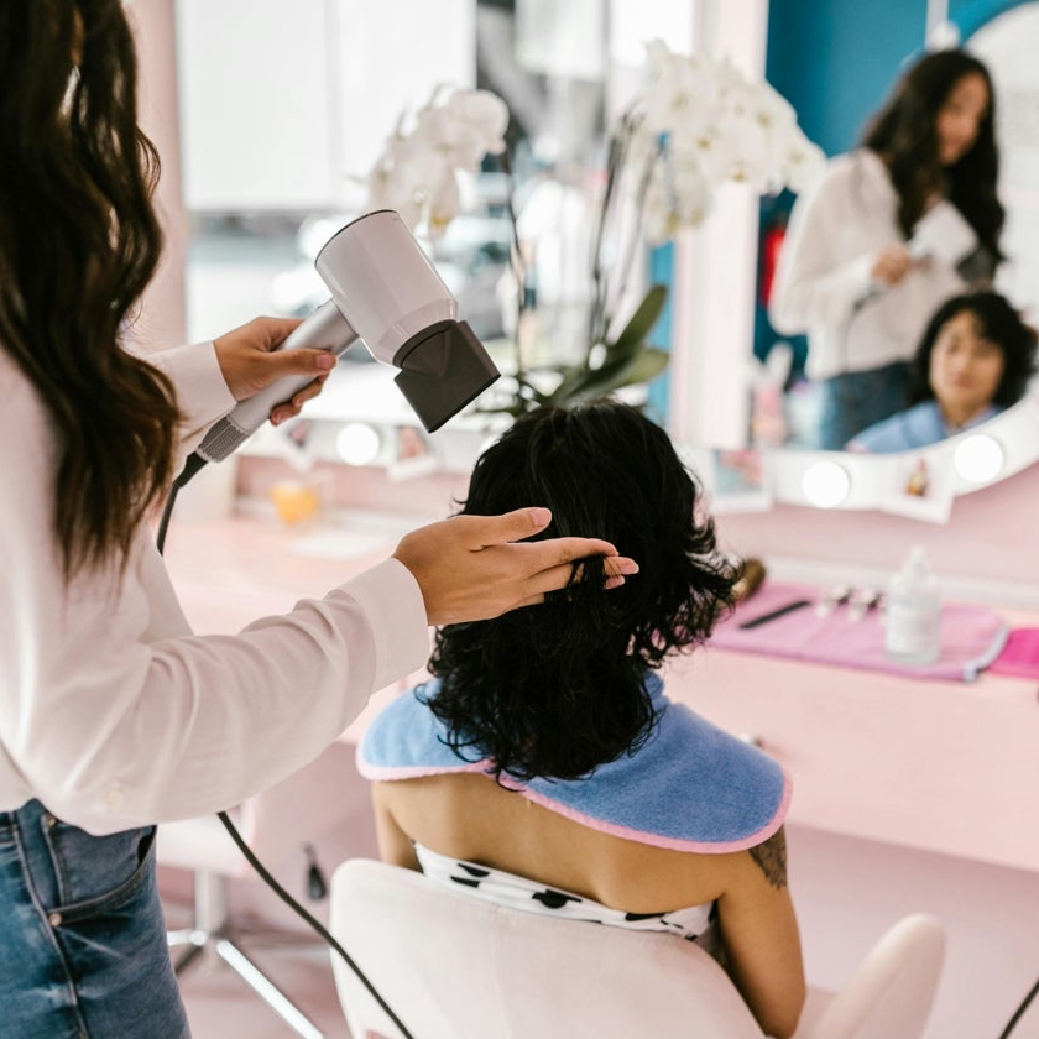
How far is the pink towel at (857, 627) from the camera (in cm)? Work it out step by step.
Edges: (730, 616), (1002, 650)
Actual size ≈ 35.8 cm
Apparent size = √((1002 − 730)² + (650 − 616)²) = 274 px
Focal length ≈ 1270 px
Distance = focal length × actual size ÷ apparent size = 1270 × 35.8 ÷ 274 = 165.9 cm
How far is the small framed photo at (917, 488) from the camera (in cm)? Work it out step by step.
Edges: (882, 497), (954, 496)
Actual size ≈ 10.3 cm
Apparent size = √((954 − 882)² + (497 − 496)²) = 72 px
Distance = focal length × actual size ÷ apparent size = 1270 × 10.3 ÷ 72 = 181.7 cm
